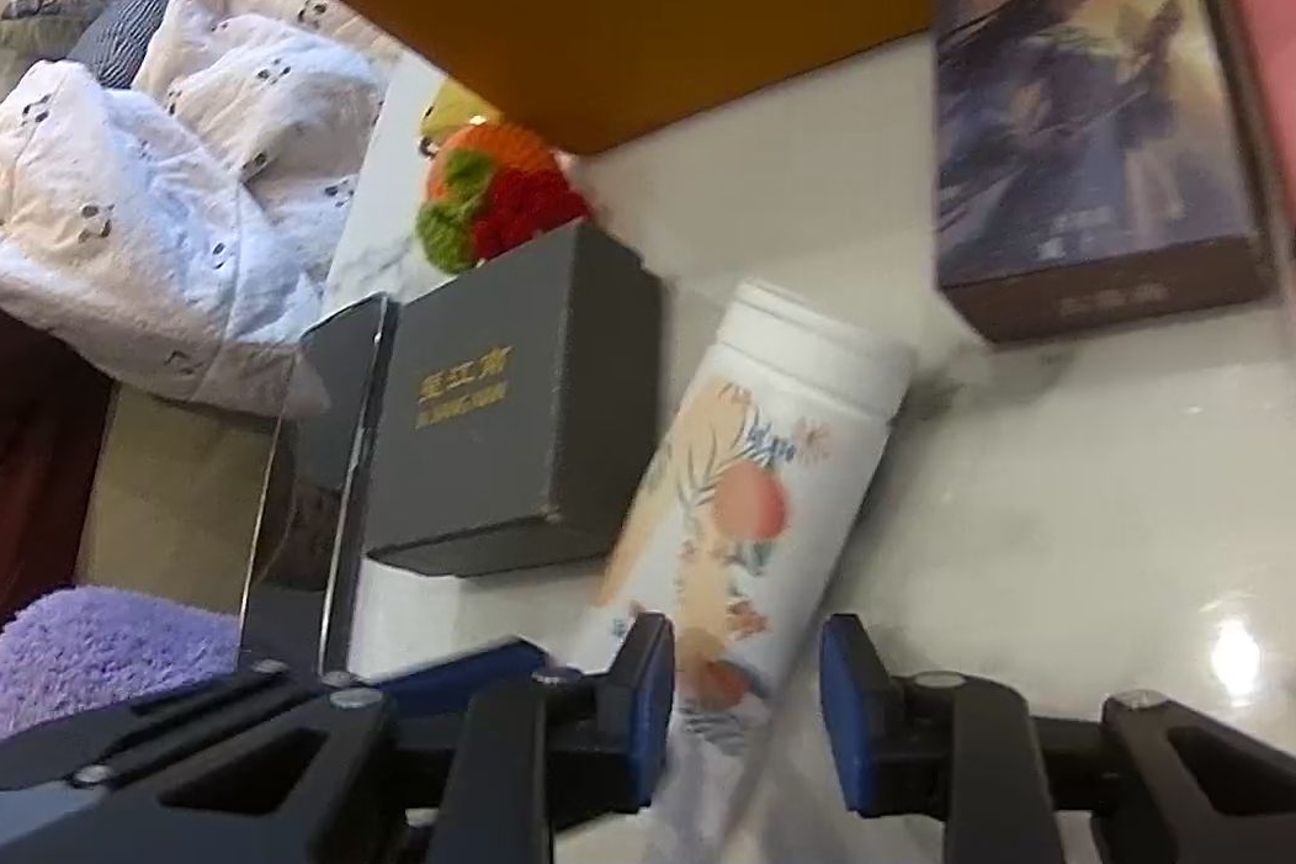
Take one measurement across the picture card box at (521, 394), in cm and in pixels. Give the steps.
Actual size ≈ 8.0 cm
Opposite edges: (501, 570), (540, 238)
Size in pixels = √((540 − 501)² + (570 − 238)²) = 334 px
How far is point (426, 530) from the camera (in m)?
0.21
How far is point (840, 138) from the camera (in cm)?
21.6
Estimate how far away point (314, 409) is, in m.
0.32
